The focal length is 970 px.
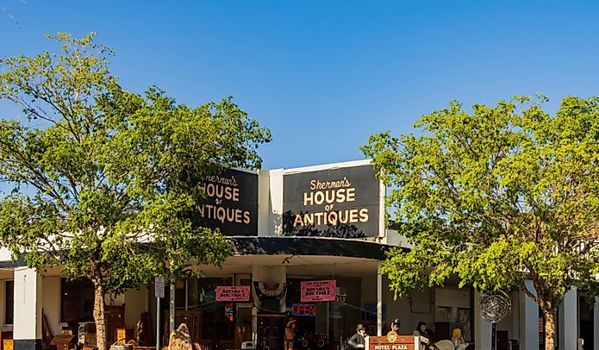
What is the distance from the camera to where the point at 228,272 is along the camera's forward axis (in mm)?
30548

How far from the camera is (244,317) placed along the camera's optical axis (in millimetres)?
28519

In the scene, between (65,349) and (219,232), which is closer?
(219,232)

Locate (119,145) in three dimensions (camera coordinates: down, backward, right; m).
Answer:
(-0.65, -21.31, -3.94)

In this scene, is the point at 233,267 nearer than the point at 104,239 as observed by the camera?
No

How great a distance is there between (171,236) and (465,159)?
673 cm

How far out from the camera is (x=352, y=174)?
27.1 meters

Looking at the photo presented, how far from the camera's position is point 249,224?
28.5 m

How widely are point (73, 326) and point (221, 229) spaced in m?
9.31

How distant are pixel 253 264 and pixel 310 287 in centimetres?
174

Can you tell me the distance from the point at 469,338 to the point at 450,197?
11.9 metres

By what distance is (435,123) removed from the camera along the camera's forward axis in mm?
22356

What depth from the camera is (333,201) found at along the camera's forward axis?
2749cm

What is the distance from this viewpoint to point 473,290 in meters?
31.6

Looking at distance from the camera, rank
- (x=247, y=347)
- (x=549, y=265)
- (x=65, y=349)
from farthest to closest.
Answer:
(x=65, y=349), (x=247, y=347), (x=549, y=265)

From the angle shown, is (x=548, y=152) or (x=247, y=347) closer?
(x=548, y=152)

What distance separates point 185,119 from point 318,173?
22.6ft

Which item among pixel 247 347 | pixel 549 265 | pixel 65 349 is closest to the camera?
pixel 549 265

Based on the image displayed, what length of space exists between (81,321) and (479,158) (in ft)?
58.8

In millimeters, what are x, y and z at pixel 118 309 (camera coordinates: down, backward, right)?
(4498, -32620, -6074)

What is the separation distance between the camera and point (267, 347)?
2710cm

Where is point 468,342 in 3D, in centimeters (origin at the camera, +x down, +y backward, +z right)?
(545, -3149, 549)

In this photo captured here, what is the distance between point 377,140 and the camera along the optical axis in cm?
2268
